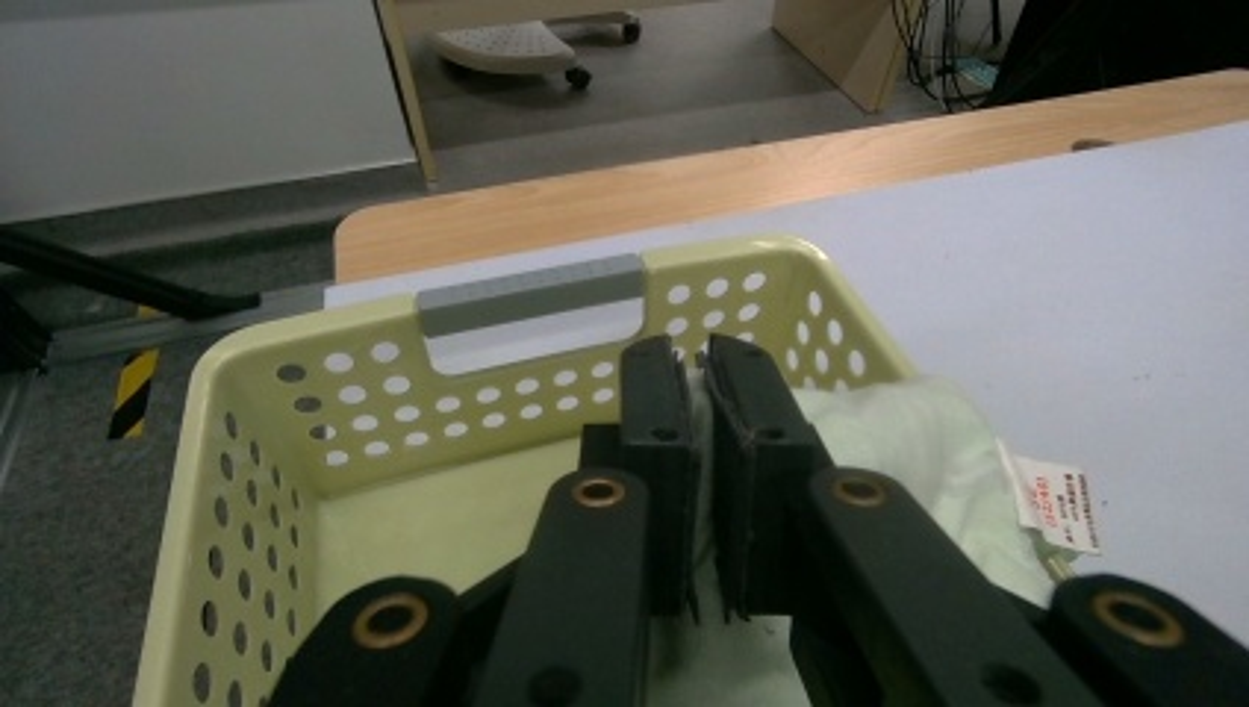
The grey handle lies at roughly 0.216 metres from the camera.
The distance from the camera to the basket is 0.248 metres.
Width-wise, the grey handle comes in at 0.016 metres.
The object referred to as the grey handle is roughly 0.075 metres long.
